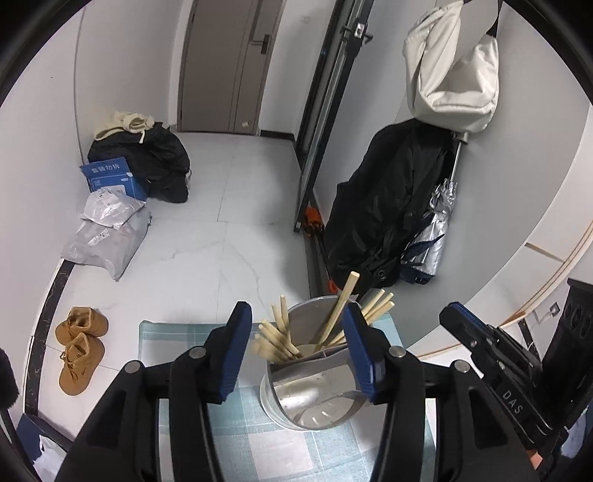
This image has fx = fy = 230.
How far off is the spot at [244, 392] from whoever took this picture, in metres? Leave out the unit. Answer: 0.268
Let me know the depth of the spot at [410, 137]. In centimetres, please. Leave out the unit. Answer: 35.4
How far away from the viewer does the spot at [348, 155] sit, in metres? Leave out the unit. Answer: 0.895
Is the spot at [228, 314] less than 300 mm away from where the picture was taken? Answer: No
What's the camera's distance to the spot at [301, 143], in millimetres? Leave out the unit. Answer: 1941
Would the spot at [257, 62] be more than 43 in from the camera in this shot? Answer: Yes
